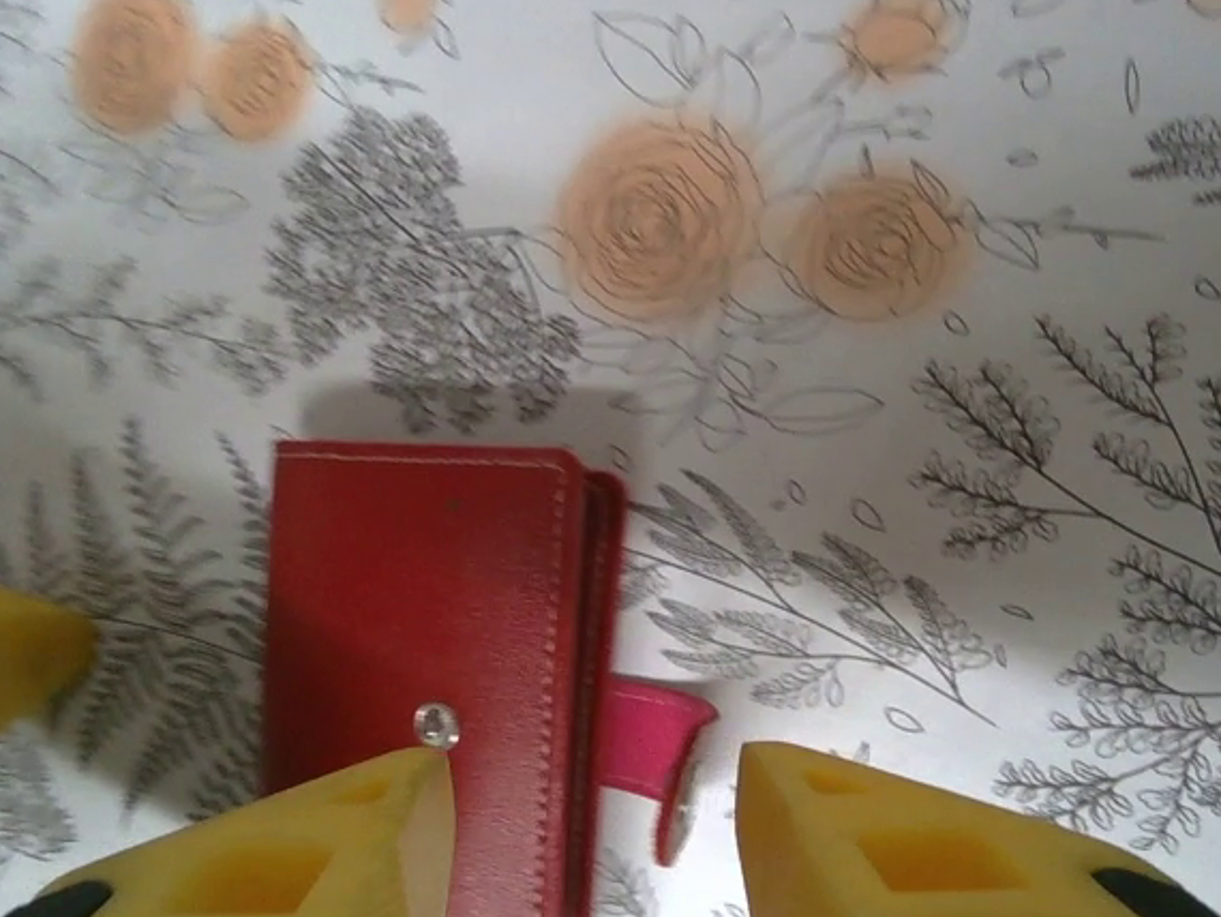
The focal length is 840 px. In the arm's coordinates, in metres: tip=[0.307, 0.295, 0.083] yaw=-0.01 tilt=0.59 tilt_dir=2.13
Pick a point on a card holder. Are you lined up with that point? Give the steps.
Card holder: pixel (442, 577)
Spot straight below the gripper: (715, 666)
Error right in the image ≈ -0.047 m
Error up in the image ≈ 0.019 m
Image right, in the arm's axes = (cos(yaw), sin(yaw)) = (cos(-0.01), sin(-0.01)) = (1.000, -0.010)
Image up, in the arm's axes = (-sin(yaw), cos(yaw)) = (0.010, 1.000)
Move = error right * image right + error up * image up = -0.047 * (1.000, -0.010) + 0.019 * (0.010, 1.000) = (-0.047, 0.019) m
New position = tip + move = (0.307, 0.295) + (-0.047, 0.019) = (0.260, 0.314) m
Distance to move = sqrt((-0.047)^2 + 0.019^2) = 0.051 m
Lined up (within 0.02 m)? 0.051 >= 0.02, so no
